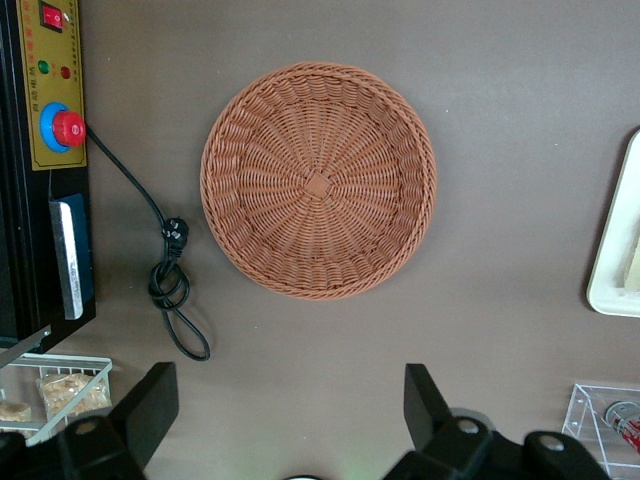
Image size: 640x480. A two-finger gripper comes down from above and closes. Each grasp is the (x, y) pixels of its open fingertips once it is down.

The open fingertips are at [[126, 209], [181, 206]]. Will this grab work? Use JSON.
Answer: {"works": false, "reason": "misses"}

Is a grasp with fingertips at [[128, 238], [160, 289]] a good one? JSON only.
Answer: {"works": false, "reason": "finger_hits_object"}

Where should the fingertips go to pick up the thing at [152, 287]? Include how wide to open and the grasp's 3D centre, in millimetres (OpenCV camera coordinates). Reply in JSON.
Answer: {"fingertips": [[143, 275], [196, 271]], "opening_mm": 80, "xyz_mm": [-226, 42, 571]}

